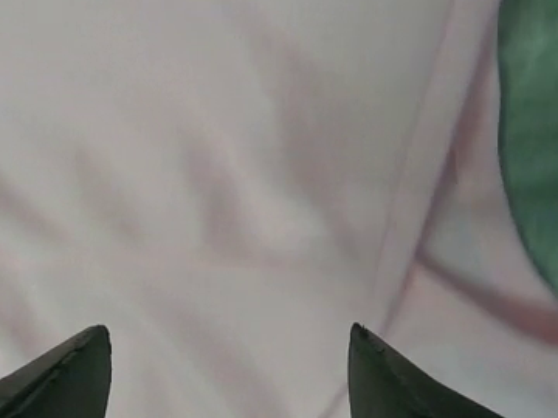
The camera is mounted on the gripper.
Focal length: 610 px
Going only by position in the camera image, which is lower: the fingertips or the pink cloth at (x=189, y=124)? The fingertips.
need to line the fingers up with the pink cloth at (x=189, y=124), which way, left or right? Left.
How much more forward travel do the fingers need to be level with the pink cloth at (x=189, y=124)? Approx. 8.5cm.
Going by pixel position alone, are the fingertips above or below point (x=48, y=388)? Above.
